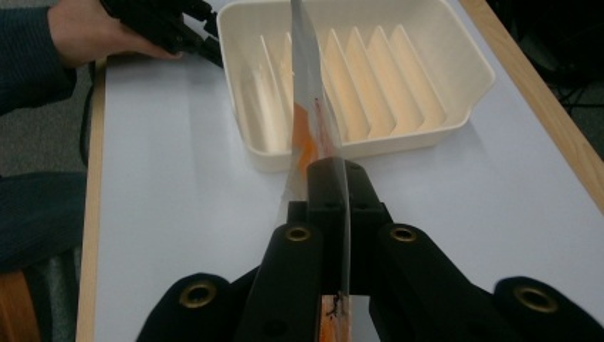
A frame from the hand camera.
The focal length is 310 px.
Out of the surface at x=410, y=262 and the surface at x=147, y=121, the one further from the camera is the surface at x=147, y=121.
A string stretched from the surface at x=221, y=29 to the surface at x=101, y=117 would measure 16.5 centimetres.
The depth at the surface at x=221, y=29 is 27.1 centimetres.
The z-distance from the camera to the surface at x=57, y=188 is 32.6 centimetres.
In camera coordinates, the surface at x=101, y=117 has a depth of 32.4 centimetres.
The surface at x=272, y=19 sits 29.9 centimetres from the camera.
Looking through the camera, the surface at x=51, y=141 is about 98.0 centimetres away.
The real-world distance between the surface at x=51, y=141 and the surface at x=272, y=19 is approximately 102.8 centimetres.
